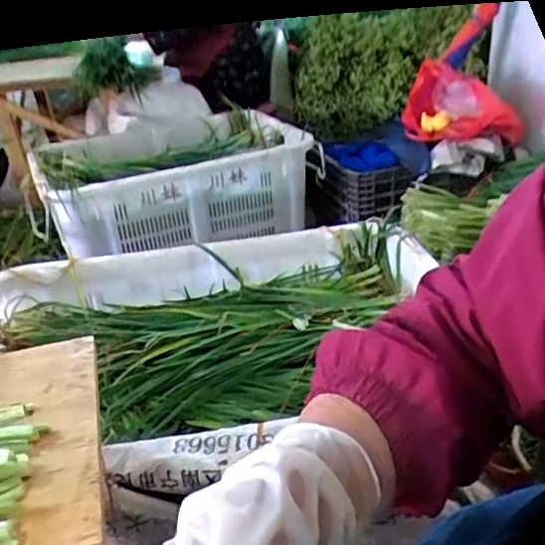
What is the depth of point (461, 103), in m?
1.289
